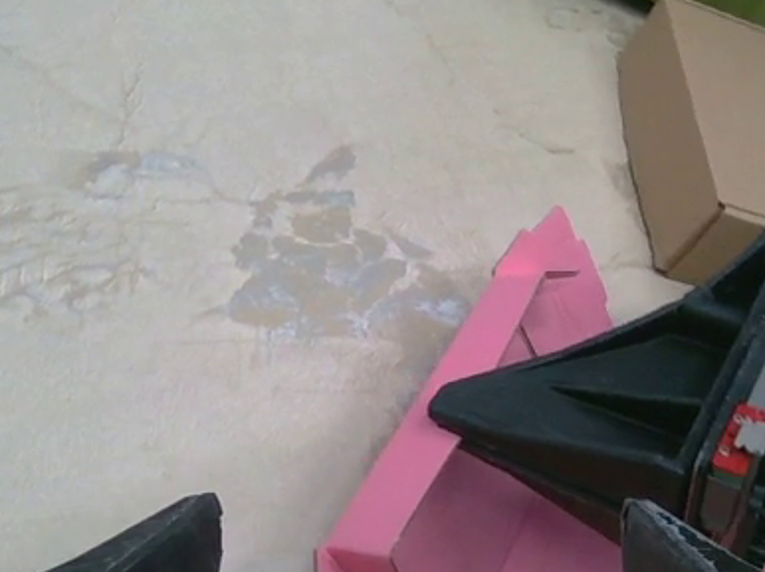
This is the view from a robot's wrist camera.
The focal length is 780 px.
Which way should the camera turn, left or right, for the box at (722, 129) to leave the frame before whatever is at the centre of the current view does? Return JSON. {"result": "left"}
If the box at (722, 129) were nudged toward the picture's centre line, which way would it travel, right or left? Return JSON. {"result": "left"}
